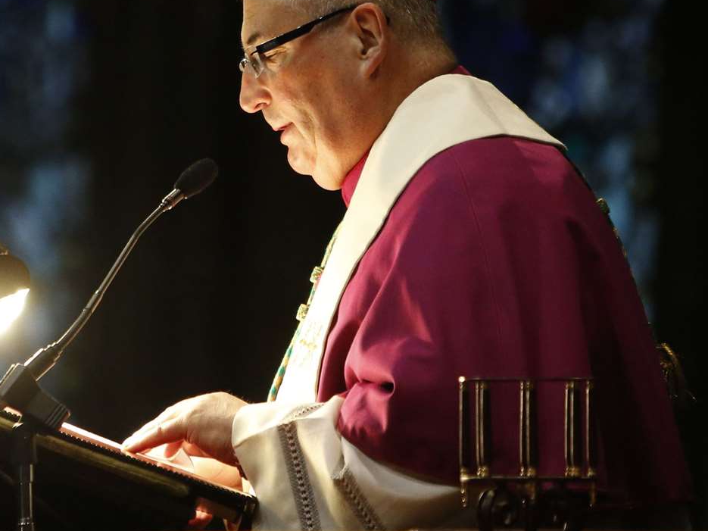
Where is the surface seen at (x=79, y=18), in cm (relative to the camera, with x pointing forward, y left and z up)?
(1389, 103, 93)

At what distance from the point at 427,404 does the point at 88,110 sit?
782 centimetres

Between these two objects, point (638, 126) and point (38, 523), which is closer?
point (38, 523)

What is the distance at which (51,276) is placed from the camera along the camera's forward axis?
13.4 meters

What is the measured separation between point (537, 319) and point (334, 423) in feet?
1.40

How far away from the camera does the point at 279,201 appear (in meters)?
13.0

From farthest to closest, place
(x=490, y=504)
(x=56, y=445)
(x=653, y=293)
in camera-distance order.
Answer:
1. (x=653, y=293)
2. (x=56, y=445)
3. (x=490, y=504)

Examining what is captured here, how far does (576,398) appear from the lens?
4443 millimetres

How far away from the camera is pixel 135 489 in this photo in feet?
19.2

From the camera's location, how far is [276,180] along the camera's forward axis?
515 inches

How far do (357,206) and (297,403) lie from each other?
1064 mm

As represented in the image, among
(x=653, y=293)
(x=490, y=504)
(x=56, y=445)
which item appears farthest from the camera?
(x=653, y=293)

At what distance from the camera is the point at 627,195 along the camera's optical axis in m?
13.1

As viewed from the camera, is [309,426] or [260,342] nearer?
[309,426]

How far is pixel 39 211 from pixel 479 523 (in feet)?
31.0

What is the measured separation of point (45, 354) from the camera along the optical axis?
6.01m

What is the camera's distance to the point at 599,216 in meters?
6.80

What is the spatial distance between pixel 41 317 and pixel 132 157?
2.16 feet

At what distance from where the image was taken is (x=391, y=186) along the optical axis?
698 centimetres

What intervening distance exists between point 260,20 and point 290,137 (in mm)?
353

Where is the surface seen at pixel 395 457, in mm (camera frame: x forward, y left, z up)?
(5847, -66, -303)

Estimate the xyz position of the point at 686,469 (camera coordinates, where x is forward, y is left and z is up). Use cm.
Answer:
(646, -58, -36)

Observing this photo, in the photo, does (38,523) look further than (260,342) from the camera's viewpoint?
No
